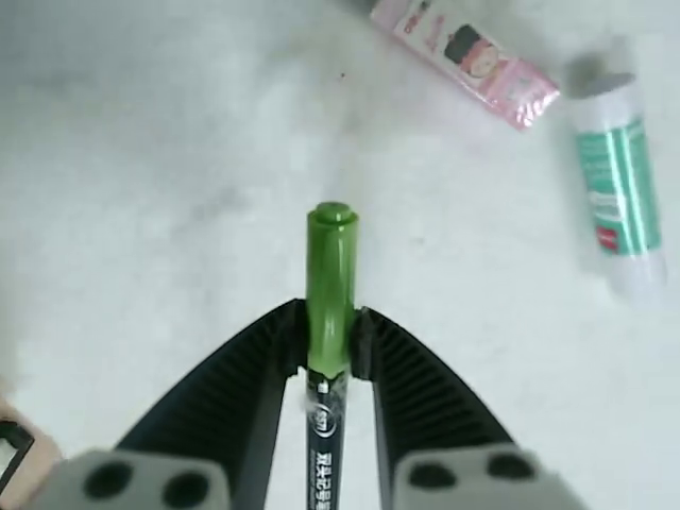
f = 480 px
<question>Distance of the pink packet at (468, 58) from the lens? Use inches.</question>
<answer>Close to 6.3 inches.</answer>
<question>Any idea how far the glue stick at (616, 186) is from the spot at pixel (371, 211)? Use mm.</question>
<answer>~86 millimetres</answer>
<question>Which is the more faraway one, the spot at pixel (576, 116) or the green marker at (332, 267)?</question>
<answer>Probably the spot at pixel (576, 116).</answer>
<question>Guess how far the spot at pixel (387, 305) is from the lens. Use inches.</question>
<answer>The camera is 8.1 inches from the spot at pixel (387, 305).</answer>
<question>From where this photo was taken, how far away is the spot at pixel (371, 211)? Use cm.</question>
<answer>Roughly 18.6 centimetres.</answer>
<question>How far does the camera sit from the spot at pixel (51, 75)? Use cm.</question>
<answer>It's 16.4 centimetres away.</answer>
